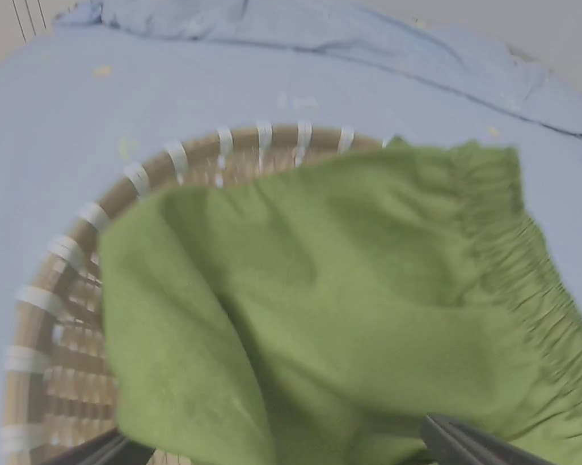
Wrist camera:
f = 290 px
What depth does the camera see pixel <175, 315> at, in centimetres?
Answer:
Approximately 8.2 centimetres.
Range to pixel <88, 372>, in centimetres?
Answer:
About 9.7 centimetres from the camera.
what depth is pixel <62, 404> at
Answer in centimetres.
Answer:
Roughly 7.9 centimetres.
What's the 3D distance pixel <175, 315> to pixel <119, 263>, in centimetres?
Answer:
My estimate is 3.1 centimetres.
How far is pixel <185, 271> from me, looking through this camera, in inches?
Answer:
3.9 inches.
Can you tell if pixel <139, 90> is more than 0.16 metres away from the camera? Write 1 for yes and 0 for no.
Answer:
1
